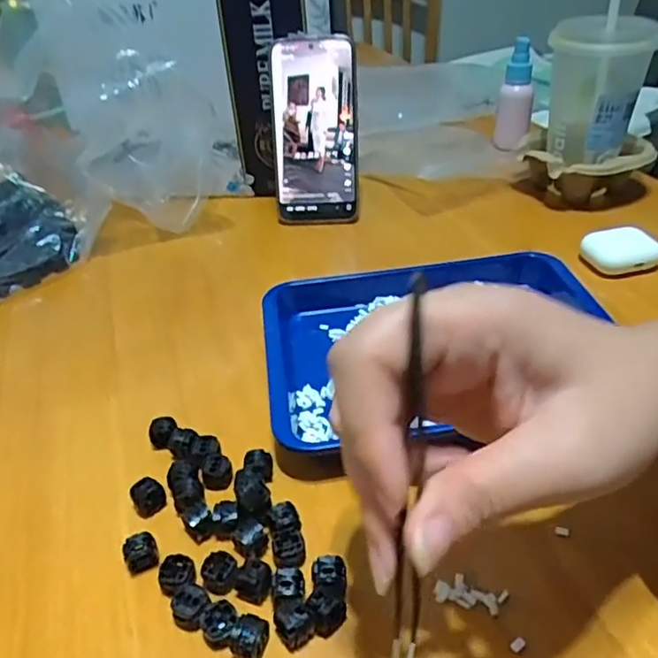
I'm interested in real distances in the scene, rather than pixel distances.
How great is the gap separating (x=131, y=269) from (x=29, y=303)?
84mm

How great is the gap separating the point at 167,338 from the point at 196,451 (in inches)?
5.09

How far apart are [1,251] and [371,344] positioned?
435 mm

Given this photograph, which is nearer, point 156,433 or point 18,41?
point 156,433

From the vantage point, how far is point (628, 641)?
24.9 centimetres

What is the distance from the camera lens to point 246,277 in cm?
48.8

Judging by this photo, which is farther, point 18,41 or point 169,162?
point 169,162

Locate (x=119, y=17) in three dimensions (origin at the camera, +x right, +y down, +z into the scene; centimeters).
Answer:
(-17.7, -26.4, 51.1)

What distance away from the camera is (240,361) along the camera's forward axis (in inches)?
16.03

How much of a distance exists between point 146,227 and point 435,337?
1.530ft

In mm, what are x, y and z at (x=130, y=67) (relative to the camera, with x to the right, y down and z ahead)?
(-176, -231, 534)

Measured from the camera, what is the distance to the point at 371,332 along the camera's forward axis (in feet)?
0.568

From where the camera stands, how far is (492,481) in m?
0.173

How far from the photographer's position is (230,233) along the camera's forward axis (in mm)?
558

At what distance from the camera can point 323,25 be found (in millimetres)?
505

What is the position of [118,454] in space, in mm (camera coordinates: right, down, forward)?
(-123, 73, 353)

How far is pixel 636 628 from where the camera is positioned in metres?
0.253

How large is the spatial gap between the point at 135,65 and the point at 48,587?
440mm

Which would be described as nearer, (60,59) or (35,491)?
(35,491)

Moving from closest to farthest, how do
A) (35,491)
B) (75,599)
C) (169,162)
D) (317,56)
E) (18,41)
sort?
(75,599) → (35,491) → (18,41) → (317,56) → (169,162)

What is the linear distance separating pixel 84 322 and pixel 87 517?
0.193 m

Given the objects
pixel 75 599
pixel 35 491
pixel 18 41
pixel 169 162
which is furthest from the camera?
pixel 169 162

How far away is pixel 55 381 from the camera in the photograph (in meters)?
0.413
